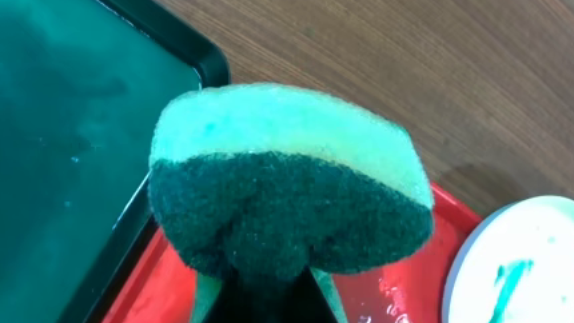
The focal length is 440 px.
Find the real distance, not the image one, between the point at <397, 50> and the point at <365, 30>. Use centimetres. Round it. 3cm
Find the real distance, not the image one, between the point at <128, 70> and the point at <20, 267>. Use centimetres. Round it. 13cm
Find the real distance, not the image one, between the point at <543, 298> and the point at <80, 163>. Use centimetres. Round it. 40cm
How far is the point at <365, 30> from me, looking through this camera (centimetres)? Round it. 35cm
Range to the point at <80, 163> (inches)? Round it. 10in
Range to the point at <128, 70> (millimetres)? 271mm
